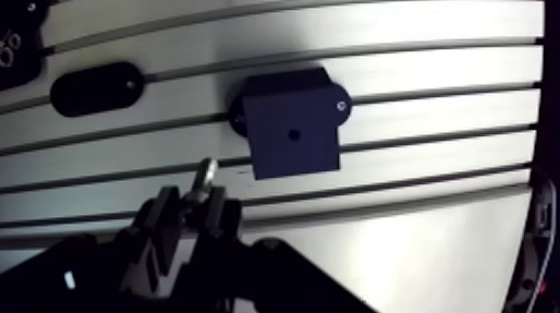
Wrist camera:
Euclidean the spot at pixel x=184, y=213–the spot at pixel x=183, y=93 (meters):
0.250
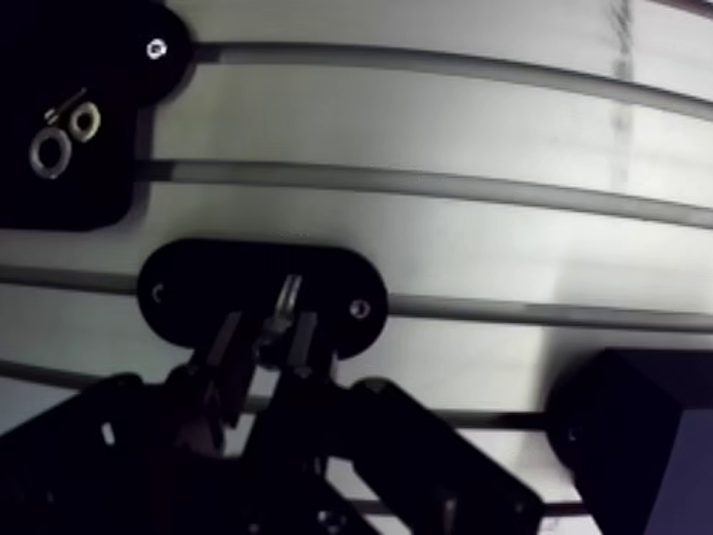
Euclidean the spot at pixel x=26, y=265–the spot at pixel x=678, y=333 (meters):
0.312
